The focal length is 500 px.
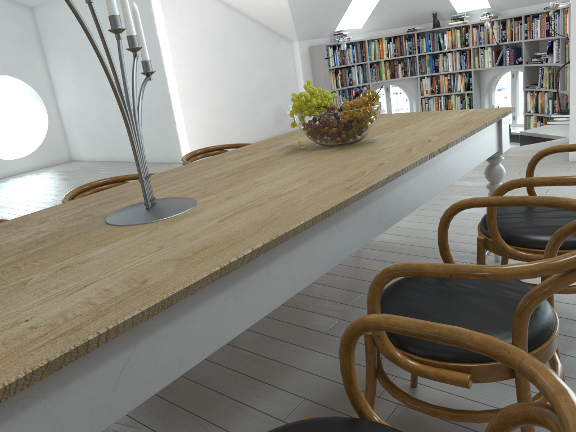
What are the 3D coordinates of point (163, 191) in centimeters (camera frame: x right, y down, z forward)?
(-43, -3, 171)

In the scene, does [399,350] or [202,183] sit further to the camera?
[202,183]

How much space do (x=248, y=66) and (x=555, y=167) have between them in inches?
192

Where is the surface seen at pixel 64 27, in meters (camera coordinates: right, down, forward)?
(-3.56, -2.76, 7.94)

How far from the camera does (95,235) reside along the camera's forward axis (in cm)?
131

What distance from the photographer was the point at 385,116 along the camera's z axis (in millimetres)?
2752

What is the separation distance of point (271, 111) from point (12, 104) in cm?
1028

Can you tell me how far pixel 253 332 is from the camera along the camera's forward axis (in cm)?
230

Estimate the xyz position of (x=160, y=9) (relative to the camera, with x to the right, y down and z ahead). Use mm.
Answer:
(-1642, -2471, 6426)

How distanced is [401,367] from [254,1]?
677 centimetres

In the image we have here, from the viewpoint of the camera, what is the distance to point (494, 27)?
8.28m

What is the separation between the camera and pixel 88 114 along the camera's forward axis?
8.26 m

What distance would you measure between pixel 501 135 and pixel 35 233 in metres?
2.03

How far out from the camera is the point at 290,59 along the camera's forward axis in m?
8.45

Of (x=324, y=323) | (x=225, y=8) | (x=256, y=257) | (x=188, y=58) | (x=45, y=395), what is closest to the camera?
(x=45, y=395)

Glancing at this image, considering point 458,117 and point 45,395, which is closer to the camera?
point 45,395

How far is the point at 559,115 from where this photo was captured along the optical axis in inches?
234

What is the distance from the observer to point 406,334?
87 centimetres

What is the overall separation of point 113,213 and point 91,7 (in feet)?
1.90

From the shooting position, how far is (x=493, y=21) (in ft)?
27.3

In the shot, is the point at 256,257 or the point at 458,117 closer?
the point at 256,257

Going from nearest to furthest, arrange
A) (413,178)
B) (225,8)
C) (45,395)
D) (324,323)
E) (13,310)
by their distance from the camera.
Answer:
1. (45,395)
2. (13,310)
3. (413,178)
4. (324,323)
5. (225,8)

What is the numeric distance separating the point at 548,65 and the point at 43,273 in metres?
8.06
